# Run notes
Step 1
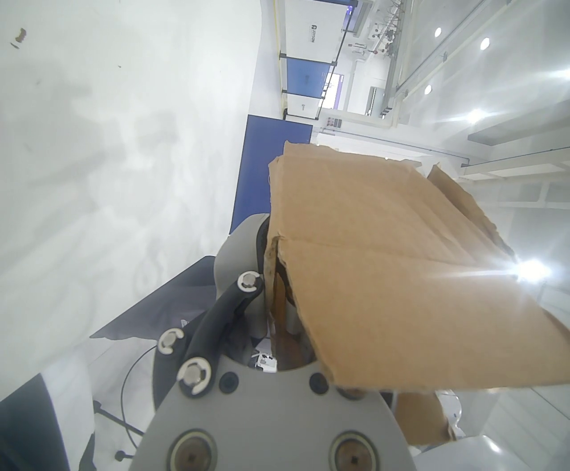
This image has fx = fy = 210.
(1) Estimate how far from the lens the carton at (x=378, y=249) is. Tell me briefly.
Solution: 8.7 centimeters.
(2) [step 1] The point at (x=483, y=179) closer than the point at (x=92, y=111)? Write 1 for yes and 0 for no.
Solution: 0
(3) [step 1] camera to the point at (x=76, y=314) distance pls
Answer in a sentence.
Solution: It's 16.6 centimeters away.
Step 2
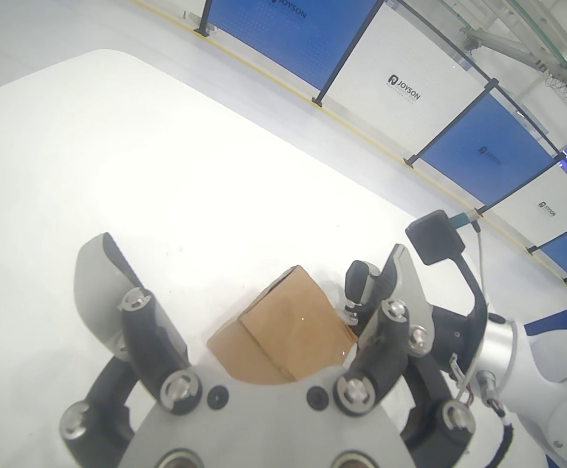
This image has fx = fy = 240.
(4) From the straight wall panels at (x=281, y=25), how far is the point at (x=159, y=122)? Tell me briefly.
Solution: Straight line: 273.1 centimeters.
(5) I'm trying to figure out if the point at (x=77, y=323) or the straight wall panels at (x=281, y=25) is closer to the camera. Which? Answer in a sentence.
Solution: The point at (x=77, y=323) is closer to the camera.
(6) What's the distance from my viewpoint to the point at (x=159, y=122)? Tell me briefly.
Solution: Close to 35.6 centimeters.
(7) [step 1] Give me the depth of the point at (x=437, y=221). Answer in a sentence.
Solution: Its depth is about 10.2 centimeters.
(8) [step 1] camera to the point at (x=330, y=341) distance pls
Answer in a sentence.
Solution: It's about 6.5 centimeters away.
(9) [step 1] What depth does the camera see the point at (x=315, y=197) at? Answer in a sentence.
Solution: It's about 10.6 centimeters away.
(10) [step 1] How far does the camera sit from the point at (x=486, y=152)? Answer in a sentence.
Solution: It's about 456.2 centimeters away.
